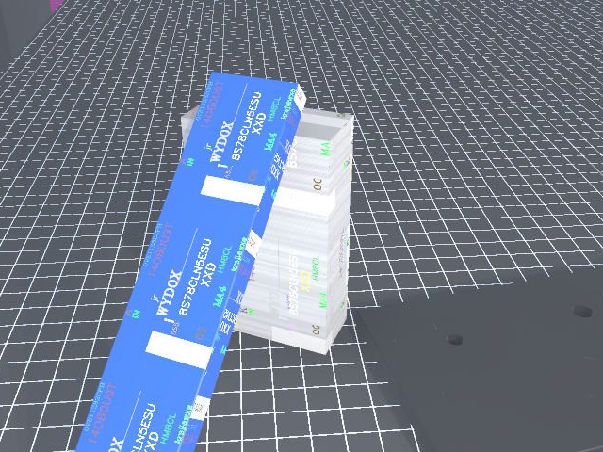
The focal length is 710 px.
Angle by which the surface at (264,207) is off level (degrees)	90
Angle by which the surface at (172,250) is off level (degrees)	42
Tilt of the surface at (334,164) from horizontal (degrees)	90
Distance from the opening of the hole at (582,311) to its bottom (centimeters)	0.4
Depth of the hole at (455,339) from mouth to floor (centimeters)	0.5
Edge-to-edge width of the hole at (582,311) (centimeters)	1.1
